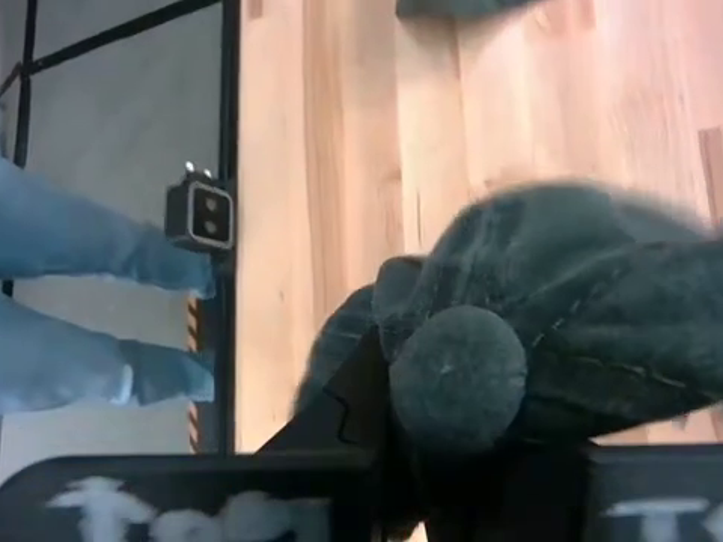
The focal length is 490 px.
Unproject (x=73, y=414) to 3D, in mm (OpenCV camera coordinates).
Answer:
(-1009, 503, 1691)

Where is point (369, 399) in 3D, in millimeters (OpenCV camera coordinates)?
(1, 19, 72)

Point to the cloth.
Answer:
[586,324]

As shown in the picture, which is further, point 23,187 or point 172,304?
point 172,304

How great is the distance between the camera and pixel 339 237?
1.191ft

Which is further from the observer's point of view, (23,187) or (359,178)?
(23,187)

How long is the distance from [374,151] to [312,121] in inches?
2.45

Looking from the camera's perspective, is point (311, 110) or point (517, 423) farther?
point (311, 110)

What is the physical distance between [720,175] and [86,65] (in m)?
2.206

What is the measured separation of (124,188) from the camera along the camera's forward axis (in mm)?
1708

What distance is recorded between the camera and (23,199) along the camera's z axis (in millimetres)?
745

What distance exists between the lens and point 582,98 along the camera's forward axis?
0.309 m

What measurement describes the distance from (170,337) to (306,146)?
1298 mm

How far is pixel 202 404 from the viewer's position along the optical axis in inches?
58.27

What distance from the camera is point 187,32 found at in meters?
1.695

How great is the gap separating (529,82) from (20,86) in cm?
243.0

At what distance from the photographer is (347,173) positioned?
36.8cm

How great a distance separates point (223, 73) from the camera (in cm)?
43.2
